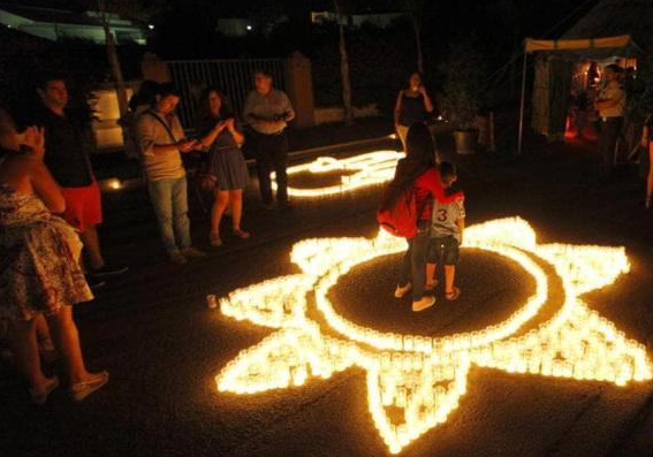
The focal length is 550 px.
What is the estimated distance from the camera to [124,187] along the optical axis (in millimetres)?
11088

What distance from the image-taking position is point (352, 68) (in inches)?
794

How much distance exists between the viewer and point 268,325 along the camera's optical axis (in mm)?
4987

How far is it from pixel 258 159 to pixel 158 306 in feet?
10.4

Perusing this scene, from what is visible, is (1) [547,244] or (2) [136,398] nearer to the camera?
(2) [136,398]

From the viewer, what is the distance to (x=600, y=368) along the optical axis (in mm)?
3938

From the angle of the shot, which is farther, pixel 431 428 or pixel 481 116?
pixel 481 116

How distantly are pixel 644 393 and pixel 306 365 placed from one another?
2.41 metres

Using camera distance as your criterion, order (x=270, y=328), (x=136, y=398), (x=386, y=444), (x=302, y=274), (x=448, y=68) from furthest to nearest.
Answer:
1. (x=448, y=68)
2. (x=302, y=274)
3. (x=270, y=328)
4. (x=136, y=398)
5. (x=386, y=444)

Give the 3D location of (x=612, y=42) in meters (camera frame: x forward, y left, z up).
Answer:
(10.32, -5.38, 3.51)

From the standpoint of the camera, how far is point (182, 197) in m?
6.17

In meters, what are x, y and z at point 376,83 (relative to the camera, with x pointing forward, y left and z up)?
(20.53, -1.84, 5.36)

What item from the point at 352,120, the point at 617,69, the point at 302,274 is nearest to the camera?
the point at 302,274

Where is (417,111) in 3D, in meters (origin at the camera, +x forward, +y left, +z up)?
(8.96, -1.48, 1.90)

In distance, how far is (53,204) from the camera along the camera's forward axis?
3793 mm

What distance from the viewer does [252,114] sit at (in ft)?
24.7

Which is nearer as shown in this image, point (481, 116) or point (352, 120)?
point (481, 116)

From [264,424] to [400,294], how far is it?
210cm

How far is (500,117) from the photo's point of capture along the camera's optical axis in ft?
43.4

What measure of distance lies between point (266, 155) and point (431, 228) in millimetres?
3807

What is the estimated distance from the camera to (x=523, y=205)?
8.29 metres

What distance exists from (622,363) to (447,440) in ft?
5.12

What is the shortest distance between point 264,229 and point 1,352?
3.69 meters
